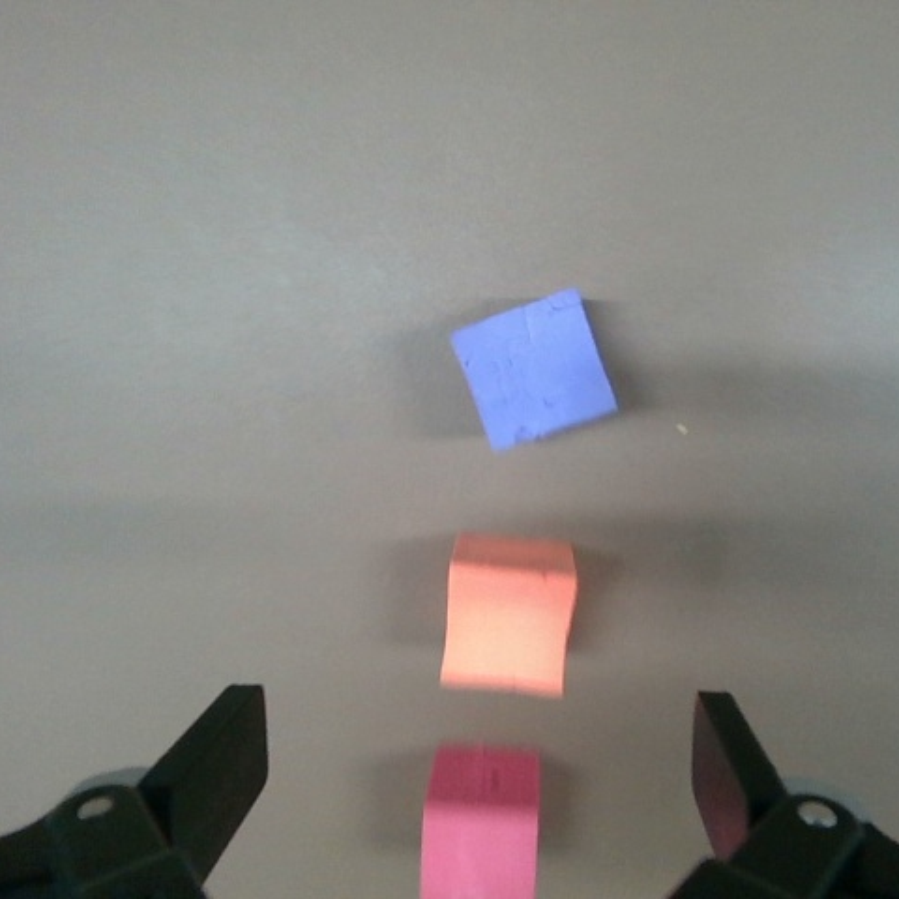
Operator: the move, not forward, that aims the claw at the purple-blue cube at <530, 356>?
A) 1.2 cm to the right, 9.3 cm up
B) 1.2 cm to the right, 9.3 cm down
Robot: A
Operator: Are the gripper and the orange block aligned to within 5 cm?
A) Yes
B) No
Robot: A
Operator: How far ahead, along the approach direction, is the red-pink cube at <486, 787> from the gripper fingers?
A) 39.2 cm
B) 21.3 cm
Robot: B
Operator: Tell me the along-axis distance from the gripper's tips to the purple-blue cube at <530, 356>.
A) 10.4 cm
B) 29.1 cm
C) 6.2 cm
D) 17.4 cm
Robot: D
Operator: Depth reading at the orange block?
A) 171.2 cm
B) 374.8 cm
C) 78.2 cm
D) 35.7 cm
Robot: D
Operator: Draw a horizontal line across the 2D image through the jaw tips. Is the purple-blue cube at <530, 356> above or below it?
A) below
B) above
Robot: B
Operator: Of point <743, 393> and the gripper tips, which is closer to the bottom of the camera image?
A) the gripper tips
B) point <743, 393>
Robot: A
